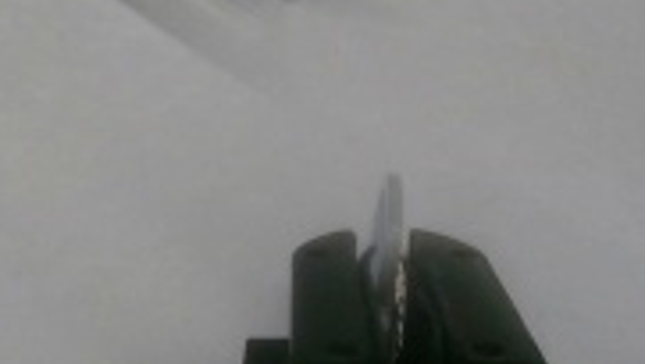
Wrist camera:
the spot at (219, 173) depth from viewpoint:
15.3cm
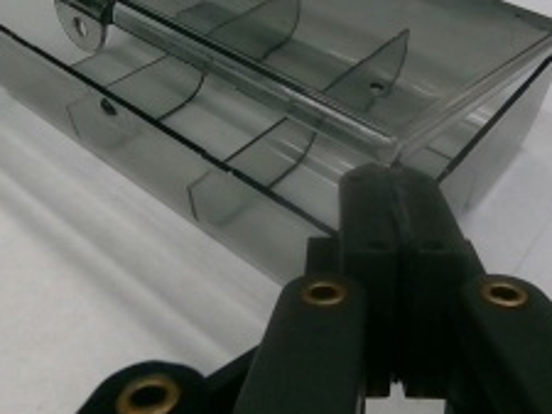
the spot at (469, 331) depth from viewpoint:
6.2cm
